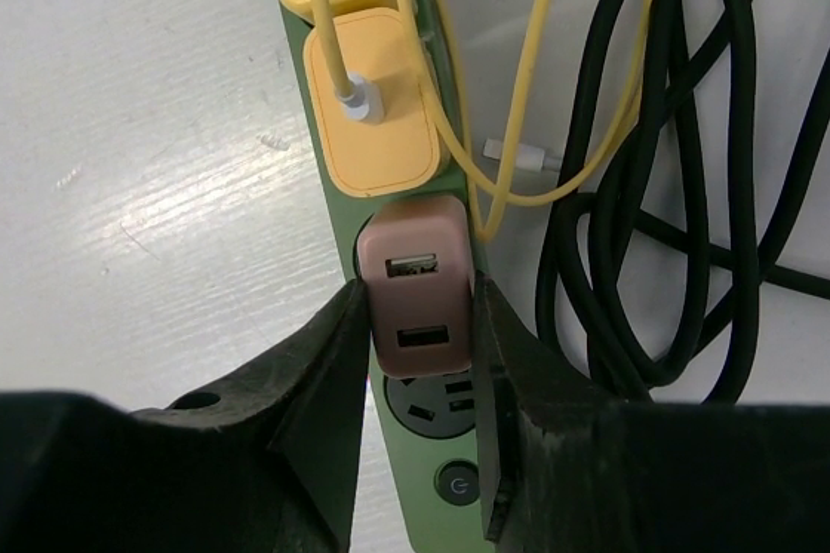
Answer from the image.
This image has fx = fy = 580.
Prompt: Using the usual image convention with the origin at the top-left corner, which has a greater row index: the brown USB charger plug at pixel (x=415, y=255) or the green power strip at pixel (x=445, y=532)? Answer in JSON.
Response: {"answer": "the green power strip"}

Prompt: Which would a tape measure from the camera show a bigger reading for, the yellow adapter at pixel (x=389, y=157) or the green power strip at pixel (x=445, y=532)? Answer in JSON.
Response: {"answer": "the green power strip"}

